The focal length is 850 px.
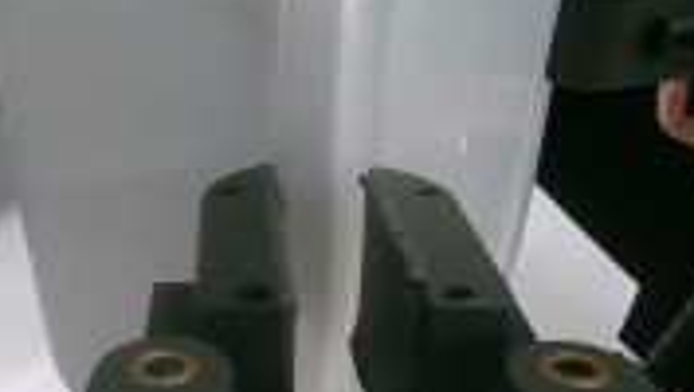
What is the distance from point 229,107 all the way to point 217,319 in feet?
0.207

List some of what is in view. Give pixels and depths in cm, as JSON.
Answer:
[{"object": "white container", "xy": [296, 88], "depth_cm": 12.1}]

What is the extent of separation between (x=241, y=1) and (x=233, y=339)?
0.065 metres

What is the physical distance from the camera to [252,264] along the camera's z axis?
9.1 centimetres

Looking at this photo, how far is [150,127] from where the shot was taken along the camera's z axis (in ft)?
0.486

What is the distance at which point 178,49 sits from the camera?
13.8cm

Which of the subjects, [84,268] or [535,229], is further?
[535,229]

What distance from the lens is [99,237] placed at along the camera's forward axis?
0.167 metres

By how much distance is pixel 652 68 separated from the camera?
195mm

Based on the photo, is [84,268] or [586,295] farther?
[586,295]

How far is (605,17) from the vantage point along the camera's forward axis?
18.6cm

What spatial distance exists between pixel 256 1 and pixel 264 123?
1.9 centimetres

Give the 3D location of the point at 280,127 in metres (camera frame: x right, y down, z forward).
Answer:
(-0.010, -0.010, 0.126)

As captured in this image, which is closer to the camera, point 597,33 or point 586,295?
point 597,33

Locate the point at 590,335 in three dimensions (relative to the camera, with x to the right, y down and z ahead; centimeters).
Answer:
(14.3, 8.4, 51.8)

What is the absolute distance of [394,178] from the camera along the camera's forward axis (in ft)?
0.391

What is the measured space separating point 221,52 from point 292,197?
1.06 inches

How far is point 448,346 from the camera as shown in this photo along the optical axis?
3.31 inches
